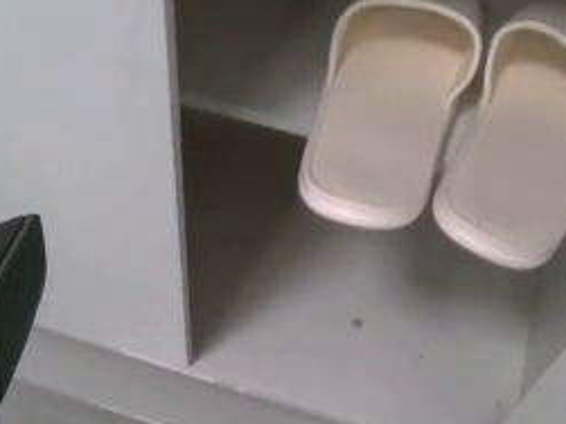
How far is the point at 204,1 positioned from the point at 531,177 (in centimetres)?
25.4

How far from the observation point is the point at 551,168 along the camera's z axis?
418 mm

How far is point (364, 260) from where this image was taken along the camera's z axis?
26.04 inches

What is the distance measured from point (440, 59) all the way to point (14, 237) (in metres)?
0.39

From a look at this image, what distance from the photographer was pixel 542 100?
45.0cm

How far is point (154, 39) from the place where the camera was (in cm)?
35.2

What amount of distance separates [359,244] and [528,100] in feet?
0.83

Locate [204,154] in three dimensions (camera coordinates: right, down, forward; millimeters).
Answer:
(-77, -55, 724)

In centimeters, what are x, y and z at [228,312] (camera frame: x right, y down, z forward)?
(-4.6, 8.6, 62.4)

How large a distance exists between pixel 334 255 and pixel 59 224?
0.26 metres

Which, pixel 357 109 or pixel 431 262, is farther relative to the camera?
pixel 431 262

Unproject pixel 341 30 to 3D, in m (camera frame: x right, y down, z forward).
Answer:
(0.035, -0.109, 0.455)

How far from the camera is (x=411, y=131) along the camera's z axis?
433mm

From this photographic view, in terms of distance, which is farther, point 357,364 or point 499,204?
point 357,364

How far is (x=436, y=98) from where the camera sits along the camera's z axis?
455 millimetres

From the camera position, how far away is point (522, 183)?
1.334 ft

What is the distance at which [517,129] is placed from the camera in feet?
1.44

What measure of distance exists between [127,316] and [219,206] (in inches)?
6.56

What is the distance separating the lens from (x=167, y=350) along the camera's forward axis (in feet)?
1.91

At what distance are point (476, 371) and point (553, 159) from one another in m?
0.24
